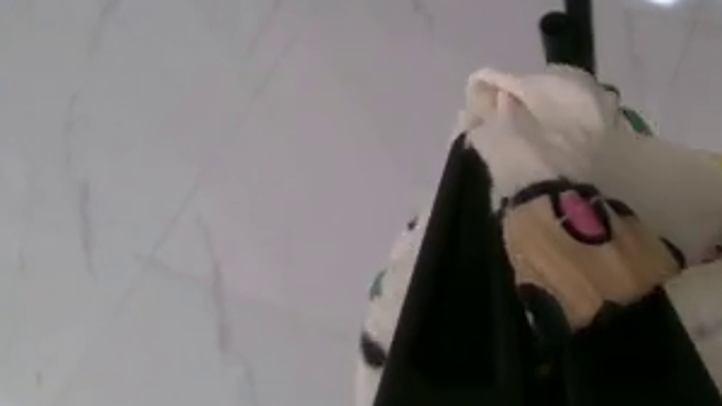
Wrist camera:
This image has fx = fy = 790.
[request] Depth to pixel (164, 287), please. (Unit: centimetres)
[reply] 147.1 centimetres.
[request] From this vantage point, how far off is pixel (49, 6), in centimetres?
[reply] 198.2 centimetres.
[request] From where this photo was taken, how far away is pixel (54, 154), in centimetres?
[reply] 172.0 centimetres.
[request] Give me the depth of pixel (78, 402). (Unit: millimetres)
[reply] 1396 millimetres.
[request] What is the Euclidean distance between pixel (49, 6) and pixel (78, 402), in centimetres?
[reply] 105.2 centimetres.
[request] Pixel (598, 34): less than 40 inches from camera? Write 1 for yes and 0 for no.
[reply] 0
